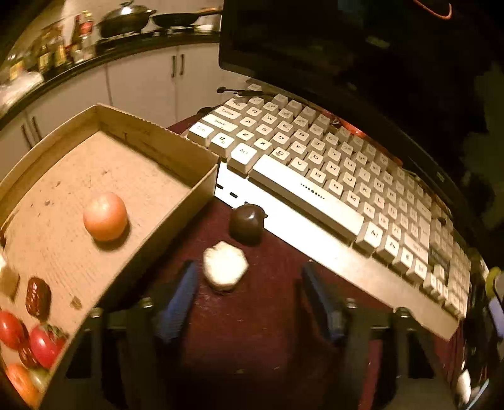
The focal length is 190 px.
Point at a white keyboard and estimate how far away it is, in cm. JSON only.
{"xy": [330, 189], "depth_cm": 15.0}
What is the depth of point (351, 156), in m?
0.177
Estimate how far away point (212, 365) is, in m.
0.086
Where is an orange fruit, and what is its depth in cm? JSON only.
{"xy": [105, 216], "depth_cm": 9.5}
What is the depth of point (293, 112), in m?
0.192
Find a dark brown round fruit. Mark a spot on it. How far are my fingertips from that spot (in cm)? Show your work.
Where the fingertips would meet: at (249, 263), depth ≈ 13.1 cm
Dark brown round fruit: at (246, 223), depth ≈ 12.9 cm
Ahead = object depth - fingertip depth = 12.9 - 13.1 = -0.2 cm
Right of the fingertips ≈ -0.2 cm
Down from the fingertips ≈ -2.8 cm
Total distance = √(ahead² + right² + down²) = √((-0.2)² + (-0.2)² + (-2.8)²) = 2.8 cm
